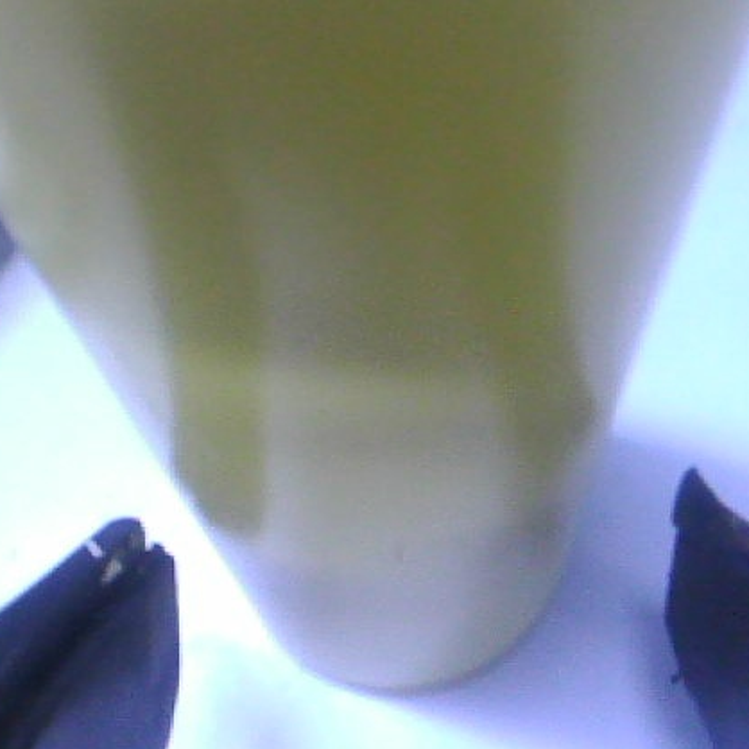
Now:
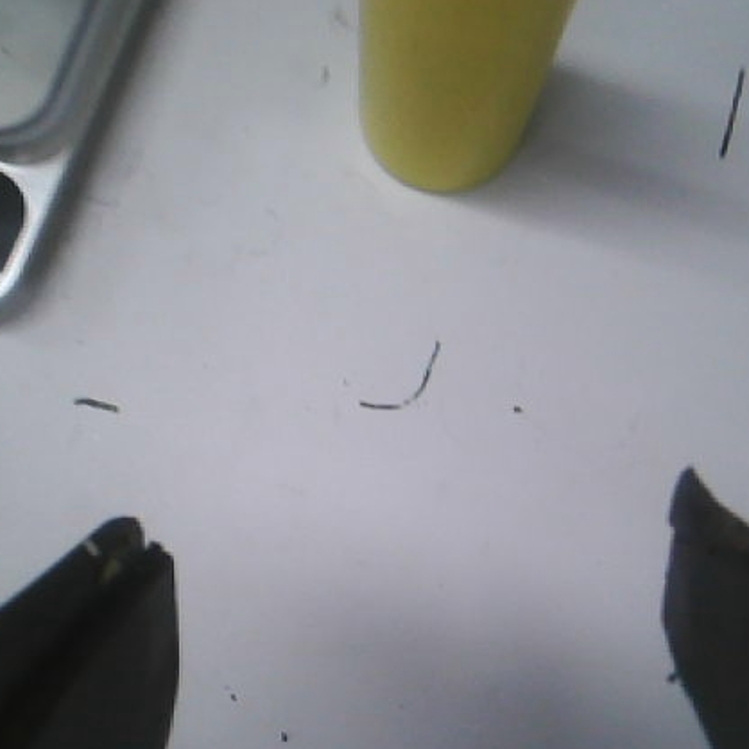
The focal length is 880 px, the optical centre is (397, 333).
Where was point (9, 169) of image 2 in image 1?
out of view
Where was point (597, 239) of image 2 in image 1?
out of view
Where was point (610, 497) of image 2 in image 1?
out of view
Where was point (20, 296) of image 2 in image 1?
out of view
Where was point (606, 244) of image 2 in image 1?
out of view
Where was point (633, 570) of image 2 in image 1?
out of view
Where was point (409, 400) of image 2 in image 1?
out of view
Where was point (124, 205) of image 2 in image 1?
out of view
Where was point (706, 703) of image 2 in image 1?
on the gripper
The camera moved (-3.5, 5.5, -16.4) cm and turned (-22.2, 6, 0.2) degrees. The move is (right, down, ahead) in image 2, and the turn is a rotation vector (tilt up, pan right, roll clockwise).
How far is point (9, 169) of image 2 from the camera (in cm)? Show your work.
Same point in image 1: out of view, so can't triangulate
Estimated depth ≈ 30.2 cm
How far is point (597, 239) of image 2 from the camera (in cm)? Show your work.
Same point in image 1: out of view, so can't triangulate
Estimated depth ≈ 33.2 cm
